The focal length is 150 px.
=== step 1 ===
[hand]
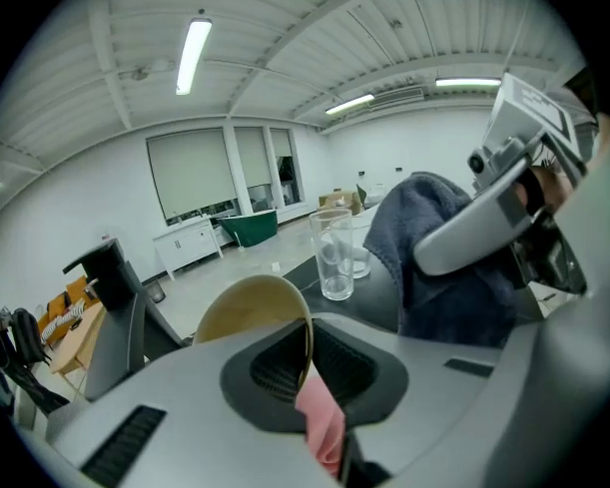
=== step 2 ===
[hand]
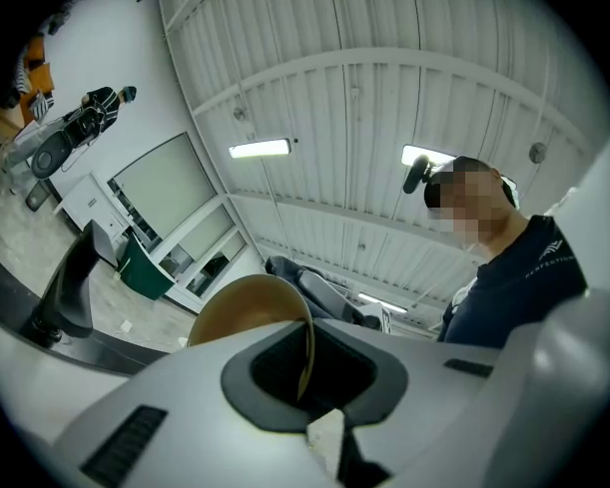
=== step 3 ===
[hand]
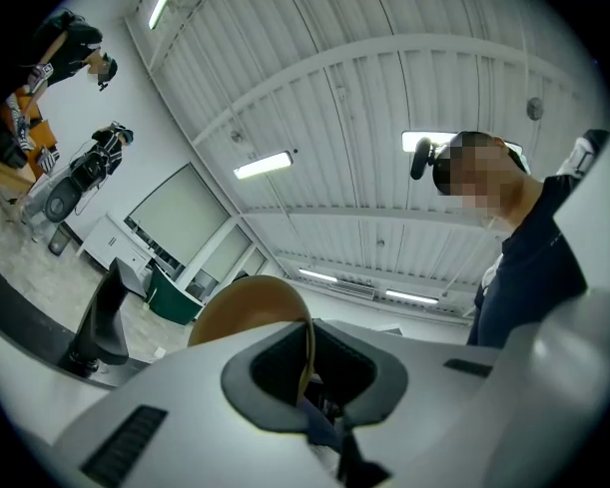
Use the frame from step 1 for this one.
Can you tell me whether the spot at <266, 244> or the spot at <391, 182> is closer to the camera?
The spot at <266, 244>, by the look of it.
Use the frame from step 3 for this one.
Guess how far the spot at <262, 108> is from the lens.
Depth: 1.56 m.
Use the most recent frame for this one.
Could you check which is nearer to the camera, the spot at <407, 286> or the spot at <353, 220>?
The spot at <353, 220> is the nearer one.
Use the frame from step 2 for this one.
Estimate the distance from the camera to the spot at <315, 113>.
Roughly 1.45 m.
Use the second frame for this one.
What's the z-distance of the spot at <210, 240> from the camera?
Around 3.48 m.
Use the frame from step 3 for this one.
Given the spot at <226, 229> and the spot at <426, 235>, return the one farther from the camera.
Farther: the spot at <226, 229>
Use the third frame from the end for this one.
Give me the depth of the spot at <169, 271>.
About 1.94 m from the camera.
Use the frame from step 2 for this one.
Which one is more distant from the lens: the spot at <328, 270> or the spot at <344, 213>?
Farther: the spot at <328, 270>
